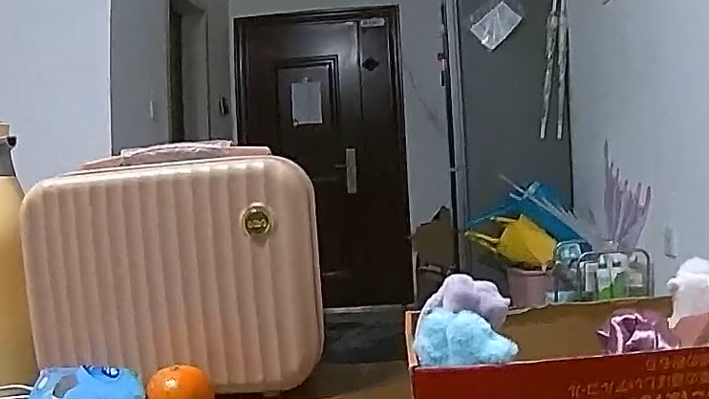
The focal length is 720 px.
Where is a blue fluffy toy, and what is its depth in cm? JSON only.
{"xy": [447, 337], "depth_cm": 54.2}
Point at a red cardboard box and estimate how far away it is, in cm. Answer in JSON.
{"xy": [565, 393], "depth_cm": 52.9}
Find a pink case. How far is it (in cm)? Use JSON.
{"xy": [166, 263], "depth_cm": 65.2}
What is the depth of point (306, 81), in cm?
485.5
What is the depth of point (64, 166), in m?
2.67
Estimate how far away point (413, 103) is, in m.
4.92
